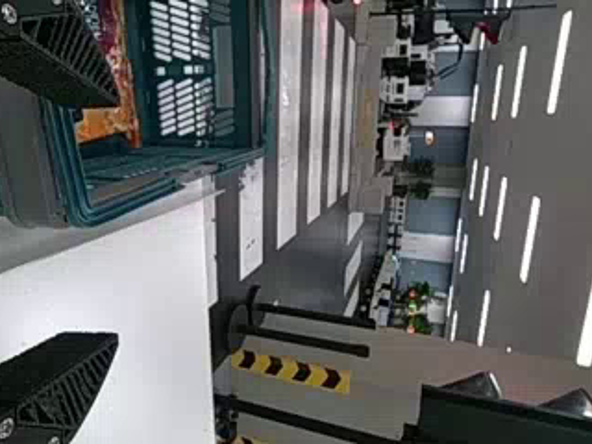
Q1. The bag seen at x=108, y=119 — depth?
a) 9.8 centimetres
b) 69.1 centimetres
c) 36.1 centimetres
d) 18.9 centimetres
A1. c)

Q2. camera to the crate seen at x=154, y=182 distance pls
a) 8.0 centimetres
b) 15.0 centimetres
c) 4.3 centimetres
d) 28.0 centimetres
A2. d)

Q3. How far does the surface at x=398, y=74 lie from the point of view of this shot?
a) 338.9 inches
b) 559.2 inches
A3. a)

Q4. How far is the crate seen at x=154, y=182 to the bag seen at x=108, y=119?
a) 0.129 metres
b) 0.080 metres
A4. a)

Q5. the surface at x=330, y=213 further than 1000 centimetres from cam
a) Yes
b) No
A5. b)

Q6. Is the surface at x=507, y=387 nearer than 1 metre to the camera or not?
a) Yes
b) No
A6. b)

